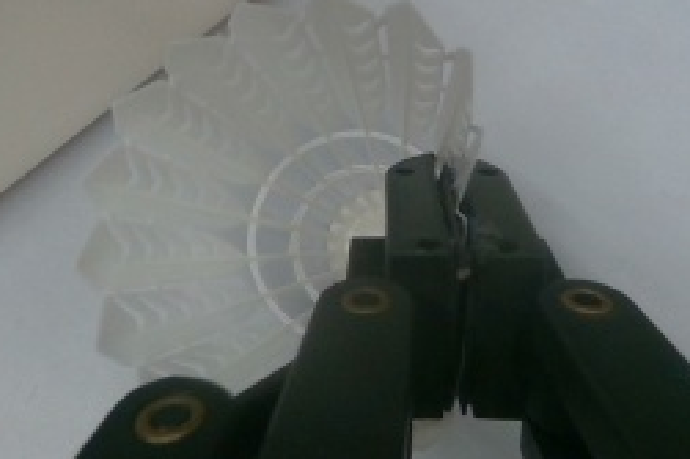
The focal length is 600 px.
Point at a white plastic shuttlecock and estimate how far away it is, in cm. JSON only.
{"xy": [298, 100], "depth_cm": 15.1}
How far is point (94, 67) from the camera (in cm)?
14.3
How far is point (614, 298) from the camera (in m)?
0.073
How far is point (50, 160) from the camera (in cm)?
16.3
